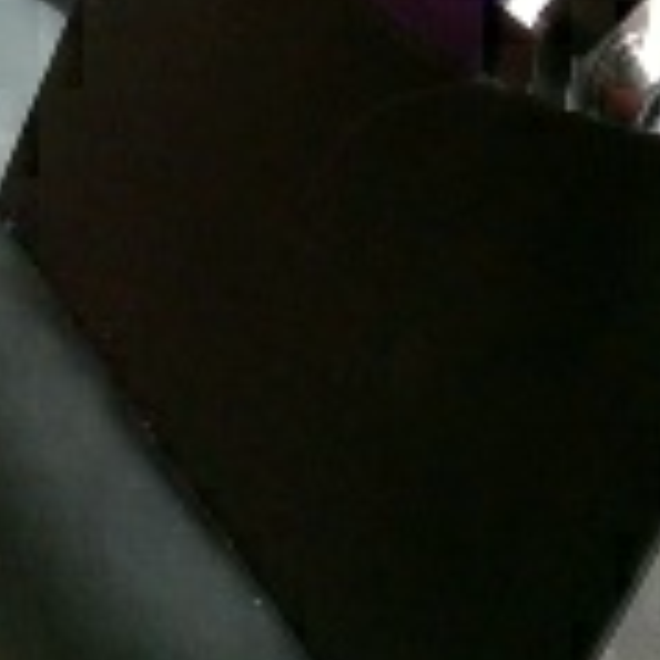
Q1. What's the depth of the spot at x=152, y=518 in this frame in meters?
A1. 0.110 m.

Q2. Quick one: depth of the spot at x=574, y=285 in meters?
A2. 0.098 m.

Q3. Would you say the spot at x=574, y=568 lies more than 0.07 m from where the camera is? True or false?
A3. True.

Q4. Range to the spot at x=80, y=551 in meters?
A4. 0.096 m.

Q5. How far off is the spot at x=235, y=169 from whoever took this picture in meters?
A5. 0.129 m.

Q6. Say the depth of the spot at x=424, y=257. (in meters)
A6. 0.109 m.

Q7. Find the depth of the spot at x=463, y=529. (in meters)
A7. 0.102 m.

